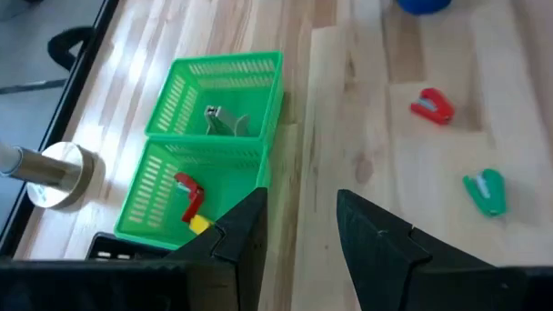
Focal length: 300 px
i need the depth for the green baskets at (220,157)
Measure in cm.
33.6 cm
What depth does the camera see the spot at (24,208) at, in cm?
42.8 cm
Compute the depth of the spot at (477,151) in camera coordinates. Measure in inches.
10.9 in
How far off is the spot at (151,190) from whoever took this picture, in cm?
33.8 cm
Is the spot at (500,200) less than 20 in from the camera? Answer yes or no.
yes
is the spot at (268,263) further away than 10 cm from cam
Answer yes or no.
yes
